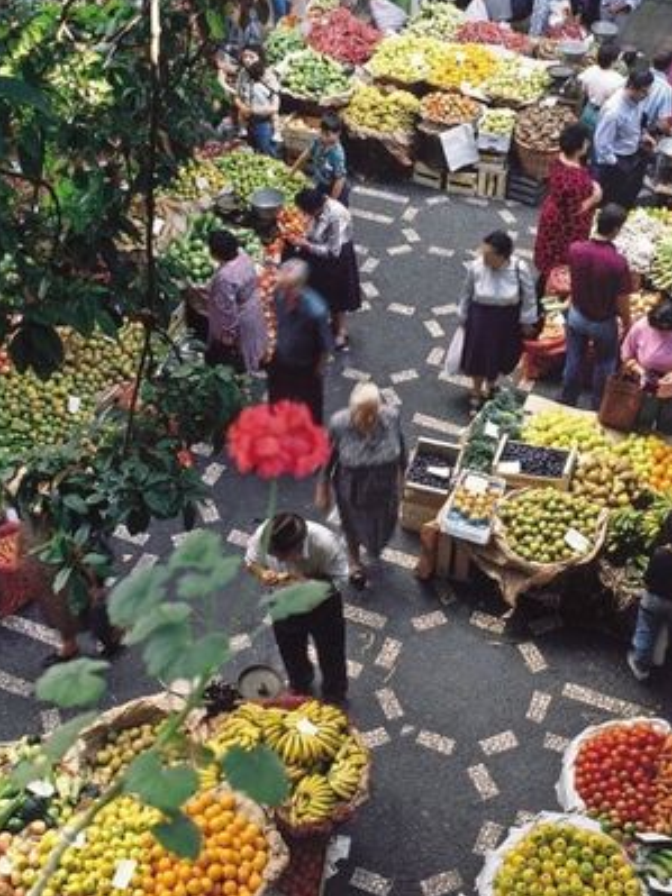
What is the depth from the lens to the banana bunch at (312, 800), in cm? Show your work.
Edges: (310, 774), (310, 825)
Physical size across the line of sight ≈ 23.9 cm
Size in pixels = 825 - 774 = 51 px
Focal length ≈ 1290 px
Distance from the camera = focal length · physical size / size in pixels = 1290 · 23.9 / 51 = 604.5 cm
